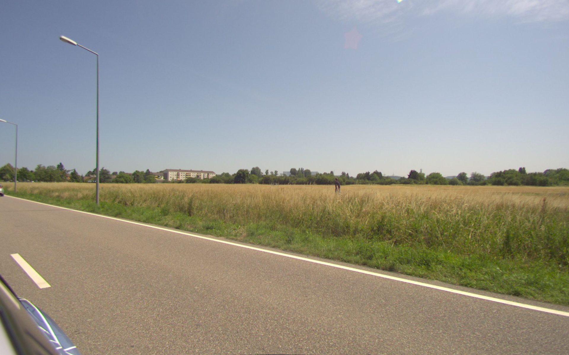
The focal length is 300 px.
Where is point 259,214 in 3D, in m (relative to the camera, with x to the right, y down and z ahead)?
(-0.65, 1.16, 9.39)

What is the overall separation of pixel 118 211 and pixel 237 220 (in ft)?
20.9

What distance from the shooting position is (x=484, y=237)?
5817 mm

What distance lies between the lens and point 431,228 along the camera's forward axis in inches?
245

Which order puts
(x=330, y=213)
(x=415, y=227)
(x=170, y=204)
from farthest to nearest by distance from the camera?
(x=170, y=204)
(x=330, y=213)
(x=415, y=227)

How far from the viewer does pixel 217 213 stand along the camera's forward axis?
10.8 metres

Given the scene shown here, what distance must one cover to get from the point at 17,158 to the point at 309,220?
43.5m

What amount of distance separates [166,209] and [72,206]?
367 inches

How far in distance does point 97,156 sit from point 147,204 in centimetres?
409

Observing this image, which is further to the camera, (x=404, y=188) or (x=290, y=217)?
(x=404, y=188)

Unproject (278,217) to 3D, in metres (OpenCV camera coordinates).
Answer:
(-0.05, 1.23, 9.03)

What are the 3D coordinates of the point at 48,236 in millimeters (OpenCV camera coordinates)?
(-6307, 1597, 8041)

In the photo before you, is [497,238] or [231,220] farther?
[231,220]

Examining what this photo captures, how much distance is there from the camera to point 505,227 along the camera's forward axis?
239 inches

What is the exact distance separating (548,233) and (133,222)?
11.6 m

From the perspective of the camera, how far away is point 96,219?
11.9m

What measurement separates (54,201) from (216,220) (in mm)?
17962

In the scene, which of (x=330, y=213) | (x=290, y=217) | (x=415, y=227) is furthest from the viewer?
(x=290, y=217)

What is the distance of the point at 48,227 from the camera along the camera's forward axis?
963 centimetres

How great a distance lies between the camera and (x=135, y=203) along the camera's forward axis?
15.3 meters

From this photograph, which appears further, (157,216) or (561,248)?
(157,216)

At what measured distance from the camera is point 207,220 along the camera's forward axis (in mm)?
10327

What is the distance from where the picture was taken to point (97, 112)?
16.2m
